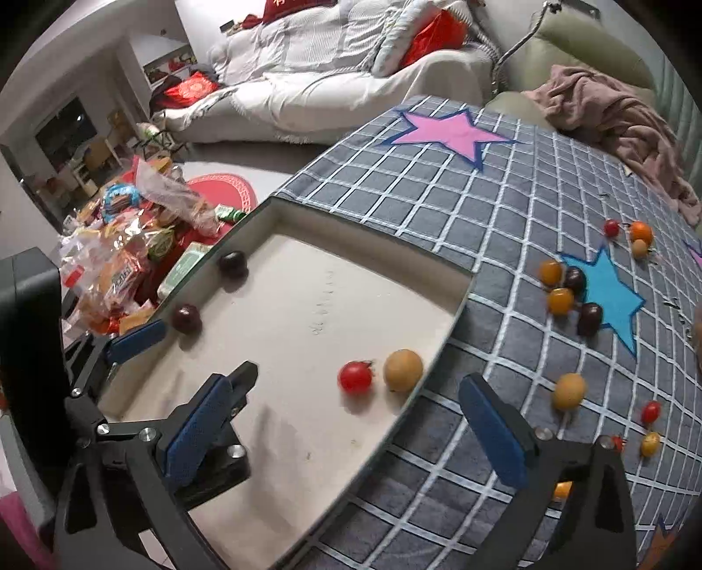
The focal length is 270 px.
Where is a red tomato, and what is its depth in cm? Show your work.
Pixel: (356, 375)
Endpoints: (338, 378), (372, 378)
Size in pixels = 372 - 338 = 34 px
True size: about 2.1 cm
Distance from the camera = focal length * true size / size in pixels = 270 * 2.1 / 34 = 16.7 cm
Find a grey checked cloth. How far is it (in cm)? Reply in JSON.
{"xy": [432, 497], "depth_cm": 12.8}
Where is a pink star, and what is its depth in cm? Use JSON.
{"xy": [454, 131], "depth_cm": 34.3}
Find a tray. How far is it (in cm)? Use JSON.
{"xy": [332, 291], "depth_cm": 21.7}
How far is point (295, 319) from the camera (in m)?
0.209
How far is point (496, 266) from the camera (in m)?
0.206
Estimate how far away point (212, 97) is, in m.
1.382
